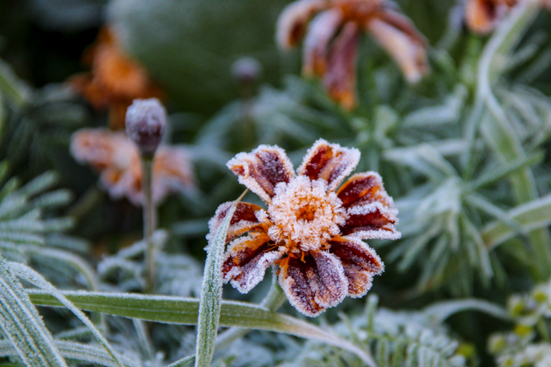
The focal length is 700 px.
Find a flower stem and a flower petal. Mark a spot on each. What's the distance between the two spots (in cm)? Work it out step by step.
Flower stem: at (148, 221), depth ≈ 17.0 cm
Flower petal: at (343, 67), depth ≈ 21.2 cm
Gap across the image ≈ 6.9 cm
Depth gap = 21.2 - 17.0 = 4.2 cm
Total distance = √(gap across the image² + depth gap²) = √(6.9² + 4.2²) = 8.1 cm
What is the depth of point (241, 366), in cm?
17.6
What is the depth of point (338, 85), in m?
0.210
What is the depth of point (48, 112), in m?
0.245
